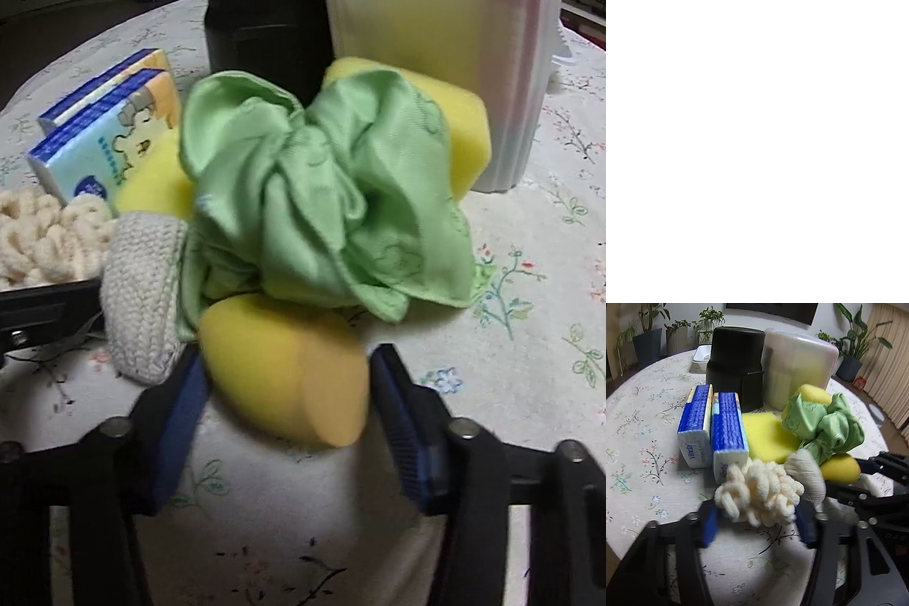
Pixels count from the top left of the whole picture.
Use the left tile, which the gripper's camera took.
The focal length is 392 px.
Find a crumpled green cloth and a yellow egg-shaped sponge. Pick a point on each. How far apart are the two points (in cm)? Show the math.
Crumpled green cloth: pixel (326, 202), depth ≈ 8.5 cm
Yellow egg-shaped sponge: pixel (286, 367), depth ≈ 9.1 cm
Difference across the image ≈ 3.9 cm
Depth difference = 9.1 − 8.5 = 0.6 cm
Distance = √(difference across the image² + depth difference²) = √(3.9² + 0.6²) = 3.9 cm
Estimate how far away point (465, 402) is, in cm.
11.3
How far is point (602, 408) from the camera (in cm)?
10.1
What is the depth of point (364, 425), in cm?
10.2
